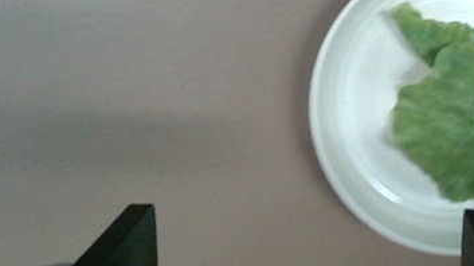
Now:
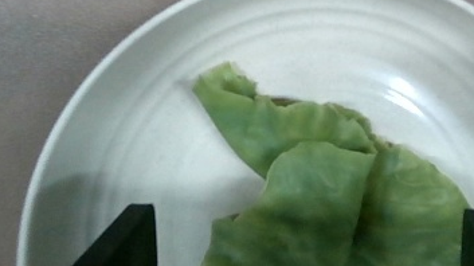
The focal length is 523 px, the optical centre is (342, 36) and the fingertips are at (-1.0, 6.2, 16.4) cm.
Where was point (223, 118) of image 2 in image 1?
[408, 31]
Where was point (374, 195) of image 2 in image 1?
out of view
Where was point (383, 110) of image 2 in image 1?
out of view
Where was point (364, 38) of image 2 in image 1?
out of view
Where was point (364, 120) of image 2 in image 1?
out of view
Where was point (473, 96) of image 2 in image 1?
out of view
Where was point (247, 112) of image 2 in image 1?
[421, 27]
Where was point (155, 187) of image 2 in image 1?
[367, 69]
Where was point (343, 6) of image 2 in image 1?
out of view
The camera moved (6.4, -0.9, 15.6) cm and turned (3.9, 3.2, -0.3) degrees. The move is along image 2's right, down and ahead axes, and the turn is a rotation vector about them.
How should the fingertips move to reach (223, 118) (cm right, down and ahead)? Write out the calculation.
Same point in image 1: (408, 31)
Lens distortion: small
Corrected for the turn = (408, 31) rotated by (-3.9, -3.2, 0.3) degrees = (379, 67)
Disparity in x = 379 - 223 = 156 px
Pixels from centre = 379 - 342 = 37 px
Depth = (focal length · move right - pixels from centre · move ahead) / disparity = (523 · 6.4 - 37 · 15.6) / 156 = (3347.2 - 577.2) / 156 = 2770 / 156 = 17.8 cm
Right of the camera = (x - centre x) · depth / focal length = (223 - 342) · 17.8 / 523 = -4.1 cm
Down from the camera = (y - centre y) · depth / focal length = (118 - 36) · 17.8 / 523 = 2.8 cm
From the fingertips = (right, down, depth) - fingertips = (-4.1, 2.8, 17.8) - (-1.0, 6.2, 16.4) = (-3.1, -3.4, 1.4) cm
Between the fingers? no
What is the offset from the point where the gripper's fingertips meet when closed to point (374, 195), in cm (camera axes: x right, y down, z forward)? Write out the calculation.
Same point in image 1: out of view, so can't triangulate
Estimated depth ≈ 18.3 cm
Right of the camera = (x - centre x) · depth / focal length = (374 - 342) · 18.3 / 523 = 1.1 cm
Down from the camera = (y - centre y) · depth / focal length = (195 - 36) · 18.3 / 523 = 5.6 cm
From the fingertips = (right, down, depth) - fingertips = (1.1, 5.6, 18.3) - (-1.0, 6.2, 16.4) = (2.1, -0.6, 1.9) cm
Between the fingers? no
